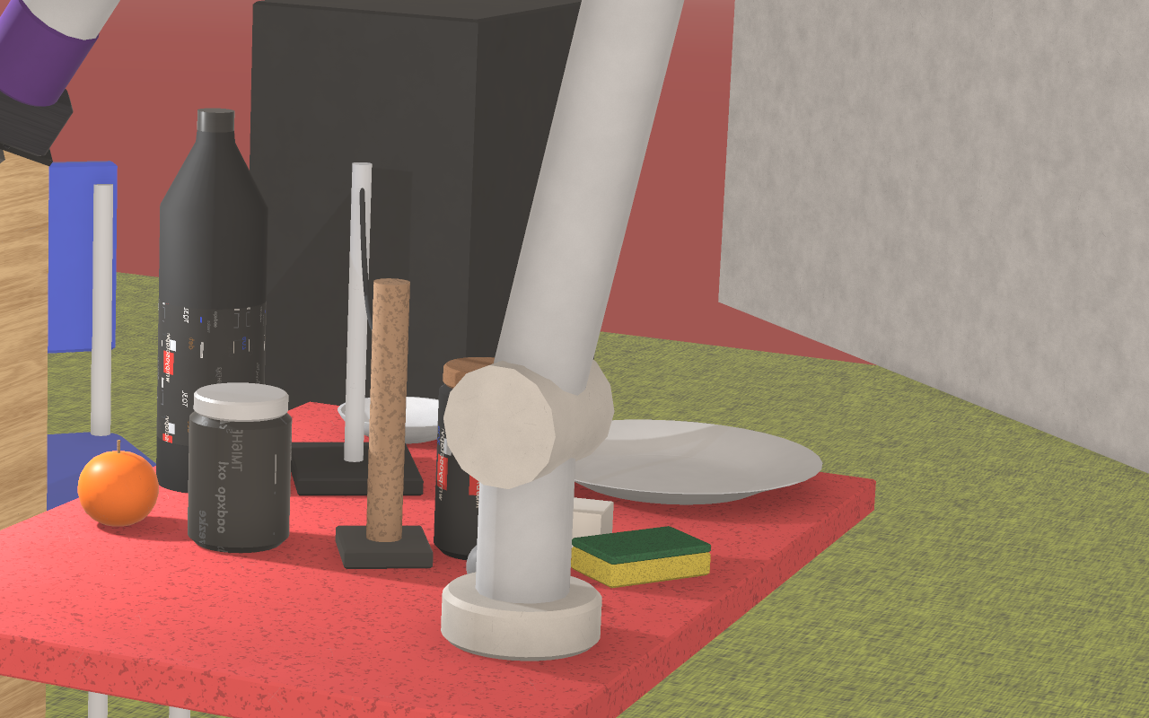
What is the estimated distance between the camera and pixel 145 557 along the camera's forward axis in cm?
217.5

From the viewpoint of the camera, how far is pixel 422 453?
253.0cm

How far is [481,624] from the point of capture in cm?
196.8

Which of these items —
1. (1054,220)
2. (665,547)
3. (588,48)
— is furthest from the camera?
(1054,220)

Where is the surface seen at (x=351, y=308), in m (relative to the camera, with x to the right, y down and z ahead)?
(-0.186, -0.042, 2.404)

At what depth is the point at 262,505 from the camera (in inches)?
86.24

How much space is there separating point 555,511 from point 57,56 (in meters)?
0.497

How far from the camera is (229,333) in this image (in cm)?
233.8

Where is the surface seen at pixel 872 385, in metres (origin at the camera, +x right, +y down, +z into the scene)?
(0.705, 0.063, 6.825)

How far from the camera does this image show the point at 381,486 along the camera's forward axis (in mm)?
2182

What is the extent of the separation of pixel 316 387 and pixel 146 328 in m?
3.254

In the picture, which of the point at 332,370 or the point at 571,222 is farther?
the point at 332,370

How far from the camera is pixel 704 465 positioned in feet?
8.258

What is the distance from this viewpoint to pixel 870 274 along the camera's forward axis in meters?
7.063

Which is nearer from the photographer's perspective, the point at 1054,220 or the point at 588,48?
the point at 588,48

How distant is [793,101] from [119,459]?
5251 mm

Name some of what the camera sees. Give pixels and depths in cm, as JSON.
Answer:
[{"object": "bottle", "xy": [207, 285], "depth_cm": 232.6}, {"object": "sponge", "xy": [640, 556], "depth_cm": 215.6}]

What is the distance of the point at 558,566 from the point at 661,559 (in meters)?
0.195
